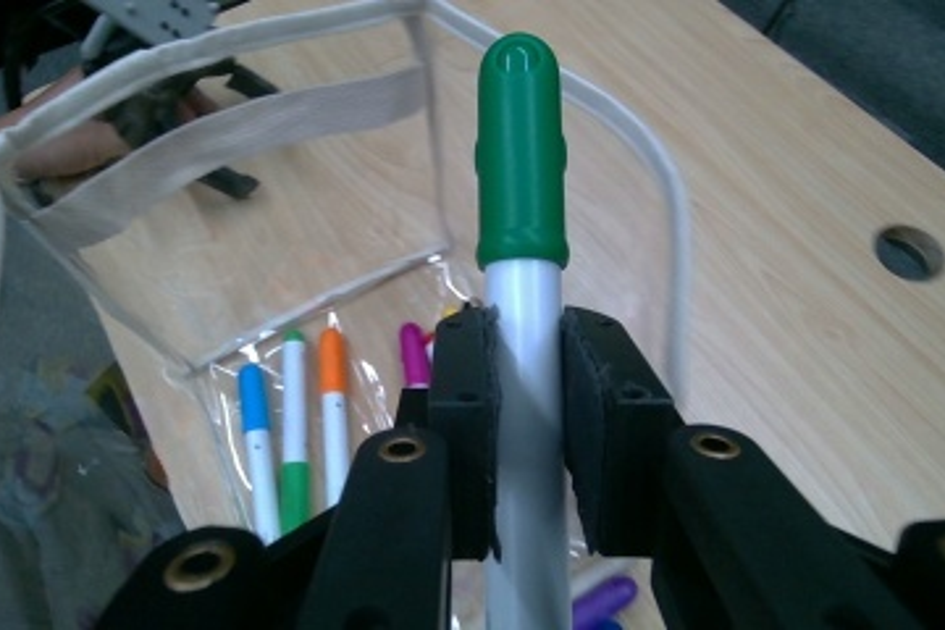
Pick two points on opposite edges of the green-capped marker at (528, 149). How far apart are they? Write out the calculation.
Physical size ≈ 2.1 cm
Opposite edges: (475, 151), (565, 149)
Size in pixels = √((565 − 475)² + (151 − 149)²) = 90 px
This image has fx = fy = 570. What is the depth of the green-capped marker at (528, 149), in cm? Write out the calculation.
Distance from the camera = focal length × physical size / size in pixels = 570 × 2.1 / 90 = 13.3 cm
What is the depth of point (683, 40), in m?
0.520
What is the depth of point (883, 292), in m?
0.403
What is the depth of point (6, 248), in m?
0.194
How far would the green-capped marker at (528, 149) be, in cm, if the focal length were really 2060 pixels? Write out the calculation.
Distance from the camera = focal length × physical size / size in pixels = 2060 × 2.1 / 90 = 48.1 cm
